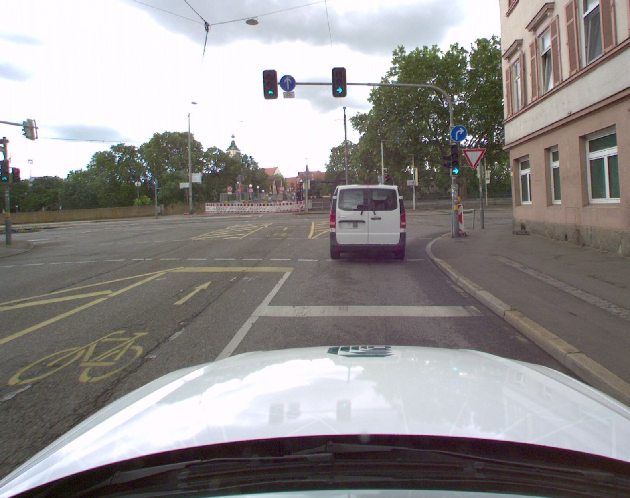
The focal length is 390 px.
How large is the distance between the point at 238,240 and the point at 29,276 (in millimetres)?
6175

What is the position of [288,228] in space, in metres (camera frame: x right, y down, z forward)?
(-1.14, -1.00, 18.59)

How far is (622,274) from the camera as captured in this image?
647cm

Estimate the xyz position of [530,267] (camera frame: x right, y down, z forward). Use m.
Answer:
(4.39, 0.36, 7.57)

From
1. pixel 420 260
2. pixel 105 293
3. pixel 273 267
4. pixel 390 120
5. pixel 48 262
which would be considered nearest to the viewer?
pixel 105 293

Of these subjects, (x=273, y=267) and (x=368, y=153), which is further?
(x=368, y=153)

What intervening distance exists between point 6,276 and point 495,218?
21.4 meters

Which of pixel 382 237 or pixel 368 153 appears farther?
pixel 368 153

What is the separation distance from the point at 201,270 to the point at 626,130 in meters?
9.56

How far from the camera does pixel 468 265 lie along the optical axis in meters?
7.77

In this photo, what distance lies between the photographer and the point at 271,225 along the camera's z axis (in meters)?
21.7

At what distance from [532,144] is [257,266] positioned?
33.6 ft

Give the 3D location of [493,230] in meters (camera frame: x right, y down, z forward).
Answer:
(7.02, -0.70, 14.59)

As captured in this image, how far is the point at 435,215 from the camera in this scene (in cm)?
2520

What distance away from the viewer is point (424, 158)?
50800mm

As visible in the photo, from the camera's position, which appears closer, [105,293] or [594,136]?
[105,293]

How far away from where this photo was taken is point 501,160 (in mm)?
41536

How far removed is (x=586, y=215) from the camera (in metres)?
9.53

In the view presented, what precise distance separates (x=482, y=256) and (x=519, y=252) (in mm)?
1256

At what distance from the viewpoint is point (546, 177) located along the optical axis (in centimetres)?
1164

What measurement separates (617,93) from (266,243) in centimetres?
1041

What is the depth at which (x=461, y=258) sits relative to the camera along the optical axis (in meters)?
8.87

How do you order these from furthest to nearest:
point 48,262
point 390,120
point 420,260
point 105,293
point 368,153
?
1. point 368,153
2. point 390,120
3. point 48,262
4. point 420,260
5. point 105,293
